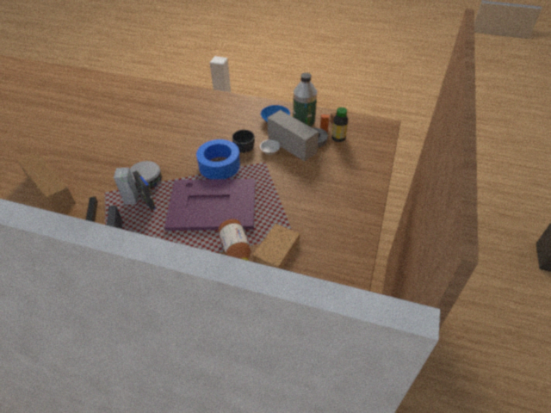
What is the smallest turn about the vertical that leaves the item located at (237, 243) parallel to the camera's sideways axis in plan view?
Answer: Approx. 71°
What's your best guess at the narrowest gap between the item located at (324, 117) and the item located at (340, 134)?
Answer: Approx. 2.0 centimeters
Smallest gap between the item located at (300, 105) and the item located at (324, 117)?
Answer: Approx. 1.8 centimeters
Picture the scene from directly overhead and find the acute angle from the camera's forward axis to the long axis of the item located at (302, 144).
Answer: Approx. 44°
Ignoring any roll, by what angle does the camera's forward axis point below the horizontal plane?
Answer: Approx. 47°
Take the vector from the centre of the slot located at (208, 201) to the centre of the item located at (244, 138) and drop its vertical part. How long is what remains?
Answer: Approx. 24.5 centimeters
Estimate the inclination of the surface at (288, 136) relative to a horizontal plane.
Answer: Approx. 89°
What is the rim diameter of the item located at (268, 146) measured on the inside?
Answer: Approx. 5.4 centimeters
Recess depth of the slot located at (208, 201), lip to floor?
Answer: Approx. 0.6 centimeters
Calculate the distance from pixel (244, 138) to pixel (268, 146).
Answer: Approx. 7.7 centimeters
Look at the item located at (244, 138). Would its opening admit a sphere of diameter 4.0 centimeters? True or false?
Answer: True
